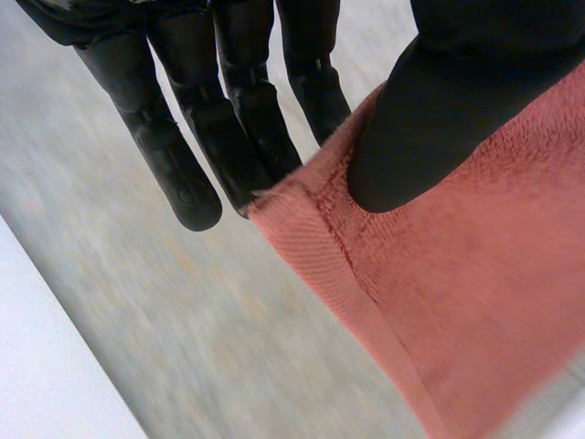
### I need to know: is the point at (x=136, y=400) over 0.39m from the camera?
Yes

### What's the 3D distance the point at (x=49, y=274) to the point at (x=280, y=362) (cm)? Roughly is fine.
46cm

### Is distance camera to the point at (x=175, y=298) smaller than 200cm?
Yes

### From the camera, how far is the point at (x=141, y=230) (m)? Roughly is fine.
0.67m or so.

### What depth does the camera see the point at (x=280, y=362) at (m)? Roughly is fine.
About 0.59m.

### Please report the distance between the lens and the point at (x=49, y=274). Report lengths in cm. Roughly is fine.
Roughly 67cm.

